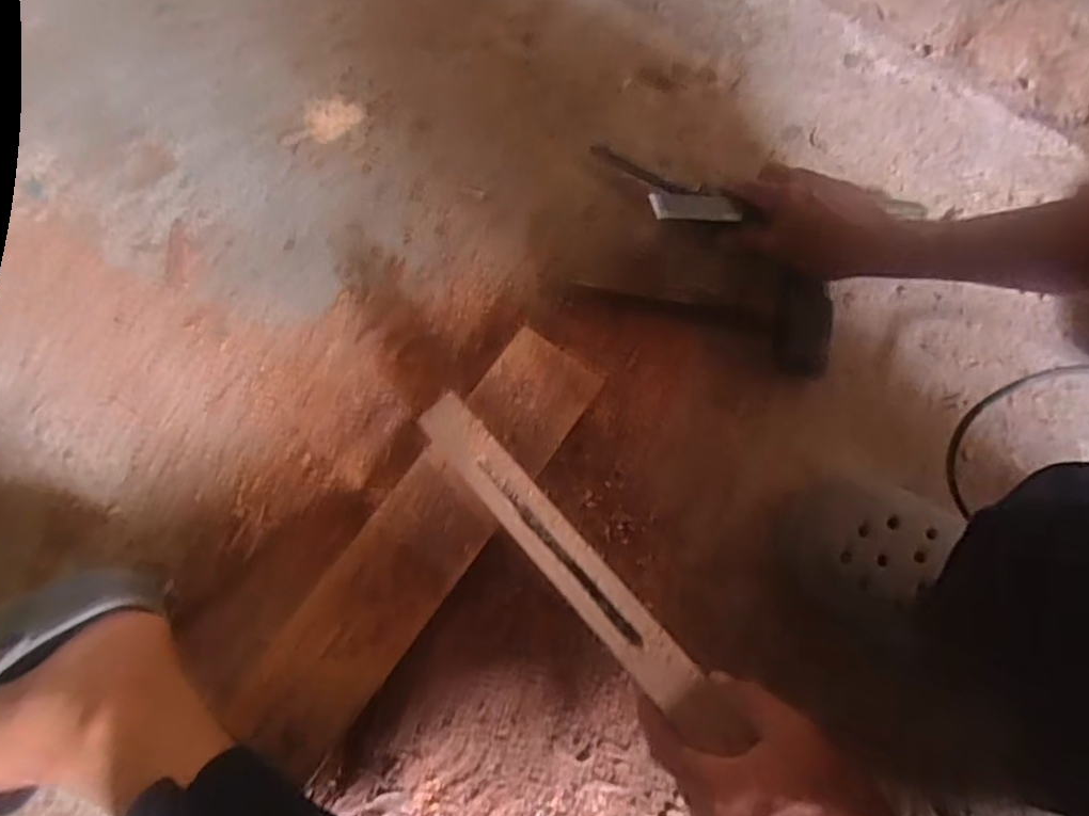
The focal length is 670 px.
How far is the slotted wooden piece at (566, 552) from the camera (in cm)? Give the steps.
Endpoints: (426, 410), (738, 751)
Actual size ≈ 27.9 cm
Size in pixels = √((738 - 426)² + (751 - 410)²) = 462 px
Depth = focal length · actual size / size in pixels = 670 · 27.9 / 462 = 40.5 cm
